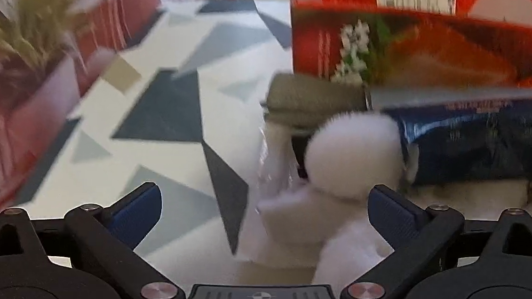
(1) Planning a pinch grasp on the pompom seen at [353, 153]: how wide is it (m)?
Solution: Around 0.067 metres, I'd say.
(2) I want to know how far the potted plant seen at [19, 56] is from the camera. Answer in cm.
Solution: I'd say 33.5 centimetres.
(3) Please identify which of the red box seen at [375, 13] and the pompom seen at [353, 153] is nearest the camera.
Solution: The pompom, by the look of it.
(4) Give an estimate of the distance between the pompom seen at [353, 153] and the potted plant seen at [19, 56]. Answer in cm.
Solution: Roughly 37.0 centimetres in a straight line.
